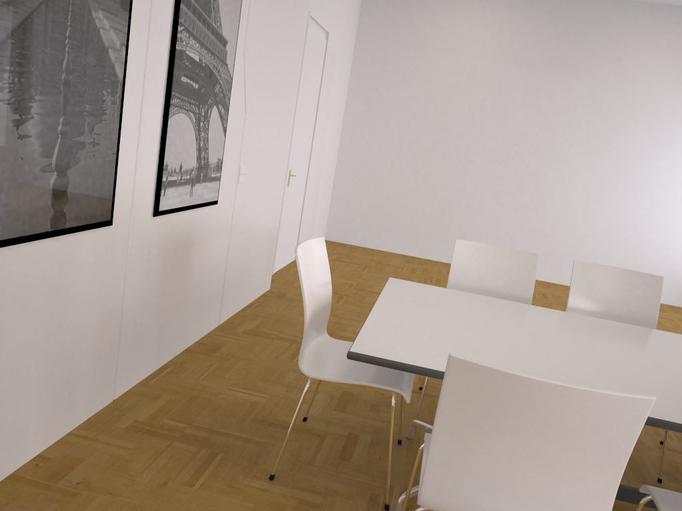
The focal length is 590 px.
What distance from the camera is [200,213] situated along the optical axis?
341cm

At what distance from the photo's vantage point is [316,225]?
739 centimetres

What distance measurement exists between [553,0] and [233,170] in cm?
525

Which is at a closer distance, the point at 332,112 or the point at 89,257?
the point at 89,257

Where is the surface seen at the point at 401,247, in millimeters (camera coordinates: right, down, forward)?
(815, 54, 7896)

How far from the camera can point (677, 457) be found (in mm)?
3173

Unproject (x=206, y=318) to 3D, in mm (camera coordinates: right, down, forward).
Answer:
(-869, 488, 3825)

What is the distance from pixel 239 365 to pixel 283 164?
6.50 feet

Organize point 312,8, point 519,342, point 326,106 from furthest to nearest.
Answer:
1. point 326,106
2. point 312,8
3. point 519,342

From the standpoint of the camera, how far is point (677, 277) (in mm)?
7303

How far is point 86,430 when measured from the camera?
2.53 m

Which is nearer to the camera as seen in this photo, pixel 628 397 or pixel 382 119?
pixel 628 397

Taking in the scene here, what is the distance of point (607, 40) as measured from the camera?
23.2ft

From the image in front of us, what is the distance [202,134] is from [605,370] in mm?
2265

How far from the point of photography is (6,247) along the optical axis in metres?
1.93

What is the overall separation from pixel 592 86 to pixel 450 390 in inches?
265

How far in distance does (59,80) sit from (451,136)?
6.10 m

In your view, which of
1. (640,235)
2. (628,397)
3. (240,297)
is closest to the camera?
(628,397)

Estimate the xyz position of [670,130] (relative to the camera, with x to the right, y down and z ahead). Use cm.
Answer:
(395, -135, 708)

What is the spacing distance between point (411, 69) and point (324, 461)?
5.97 meters

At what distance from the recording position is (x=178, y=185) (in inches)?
119

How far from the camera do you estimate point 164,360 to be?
3301 mm

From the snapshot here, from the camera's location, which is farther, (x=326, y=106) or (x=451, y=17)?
(x=451, y=17)
